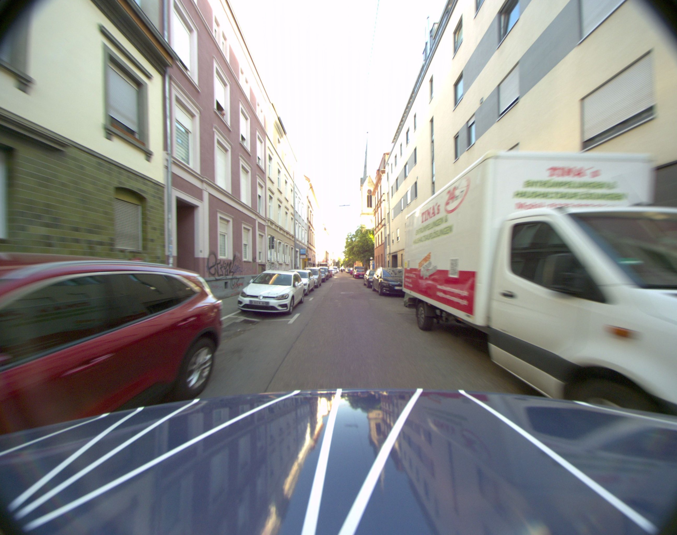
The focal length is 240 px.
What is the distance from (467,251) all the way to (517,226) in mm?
718

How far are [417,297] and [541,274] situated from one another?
356cm

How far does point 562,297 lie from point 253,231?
50.1ft

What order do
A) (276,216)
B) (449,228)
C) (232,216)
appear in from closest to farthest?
(449,228), (232,216), (276,216)

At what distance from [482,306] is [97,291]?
4.03 meters

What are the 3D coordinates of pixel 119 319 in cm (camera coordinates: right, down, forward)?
(-185, 42, 199)

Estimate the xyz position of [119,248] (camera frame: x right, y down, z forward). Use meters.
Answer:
(-5.82, -0.57, 6.28)

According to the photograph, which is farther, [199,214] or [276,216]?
[276,216]

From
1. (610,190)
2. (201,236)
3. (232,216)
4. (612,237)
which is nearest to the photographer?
(612,237)

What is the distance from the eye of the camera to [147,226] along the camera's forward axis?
22.8 feet

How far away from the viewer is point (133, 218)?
6.71 meters

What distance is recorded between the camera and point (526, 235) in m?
2.68

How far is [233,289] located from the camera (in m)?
12.1

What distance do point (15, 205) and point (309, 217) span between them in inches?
1492

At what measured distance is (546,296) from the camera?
2.32m

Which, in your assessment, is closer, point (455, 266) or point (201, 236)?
point (455, 266)

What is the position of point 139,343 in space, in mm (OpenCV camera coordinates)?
(-1794, 653, 2124)

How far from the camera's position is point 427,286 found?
522 centimetres

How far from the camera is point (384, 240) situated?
34.7 m

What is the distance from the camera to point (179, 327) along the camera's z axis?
266 cm

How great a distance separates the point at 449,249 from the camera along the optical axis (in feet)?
13.9

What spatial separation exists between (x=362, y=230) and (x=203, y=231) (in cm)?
5161

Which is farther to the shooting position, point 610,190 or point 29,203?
point 29,203
